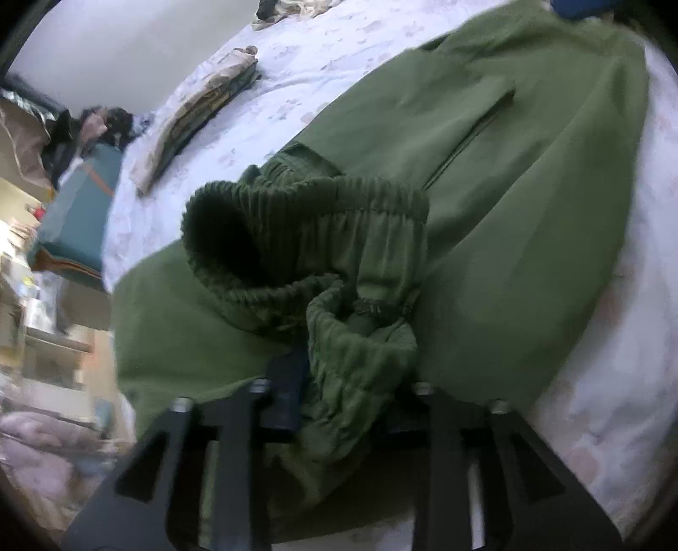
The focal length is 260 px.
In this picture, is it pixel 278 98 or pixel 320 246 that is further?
pixel 278 98

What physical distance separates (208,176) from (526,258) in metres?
0.37

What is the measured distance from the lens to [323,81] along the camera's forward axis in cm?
28.4

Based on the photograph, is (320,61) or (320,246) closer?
(320,246)

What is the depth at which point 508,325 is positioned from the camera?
0.09 meters

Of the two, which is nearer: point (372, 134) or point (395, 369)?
point (395, 369)

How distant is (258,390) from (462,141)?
0.562 ft

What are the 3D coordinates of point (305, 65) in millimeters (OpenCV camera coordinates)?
(-56, -329, 319)

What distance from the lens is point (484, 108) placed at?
0.13 metres

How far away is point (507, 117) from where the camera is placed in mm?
131

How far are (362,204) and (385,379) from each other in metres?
0.07

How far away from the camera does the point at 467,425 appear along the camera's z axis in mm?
61

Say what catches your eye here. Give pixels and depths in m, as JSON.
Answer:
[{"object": "bunched elastic waistband", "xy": [304, 237], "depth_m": 0.109}]

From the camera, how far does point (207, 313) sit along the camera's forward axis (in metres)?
0.14

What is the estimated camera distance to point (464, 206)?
128 millimetres

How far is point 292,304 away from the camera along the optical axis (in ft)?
0.37

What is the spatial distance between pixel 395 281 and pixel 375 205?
0.03 m

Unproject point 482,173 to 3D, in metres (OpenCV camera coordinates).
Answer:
(0.083, -0.057, 0.129)
